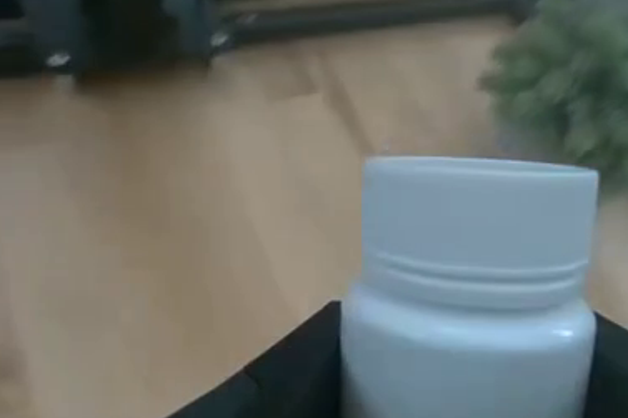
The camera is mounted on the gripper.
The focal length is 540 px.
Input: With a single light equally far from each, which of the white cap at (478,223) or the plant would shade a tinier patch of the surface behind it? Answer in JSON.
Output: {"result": "the white cap"}
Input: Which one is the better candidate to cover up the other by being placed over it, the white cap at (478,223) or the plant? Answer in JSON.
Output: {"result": "the plant"}
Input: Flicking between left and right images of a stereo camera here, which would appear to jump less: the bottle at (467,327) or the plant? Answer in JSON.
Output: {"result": "the plant"}
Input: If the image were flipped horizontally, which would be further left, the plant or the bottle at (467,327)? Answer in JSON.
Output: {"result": "the plant"}
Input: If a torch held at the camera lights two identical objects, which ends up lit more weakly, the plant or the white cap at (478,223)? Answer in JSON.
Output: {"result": "the plant"}
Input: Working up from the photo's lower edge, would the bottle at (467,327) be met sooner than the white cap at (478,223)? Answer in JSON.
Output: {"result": "yes"}
